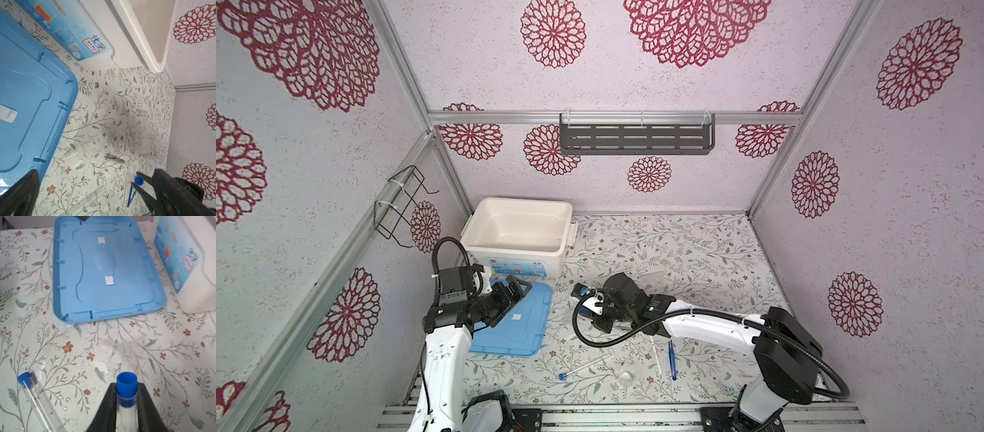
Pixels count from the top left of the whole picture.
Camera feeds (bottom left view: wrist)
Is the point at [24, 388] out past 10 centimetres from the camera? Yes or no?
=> yes
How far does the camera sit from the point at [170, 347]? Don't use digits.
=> twenty-three centimetres
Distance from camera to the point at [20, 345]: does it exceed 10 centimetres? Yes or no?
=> yes
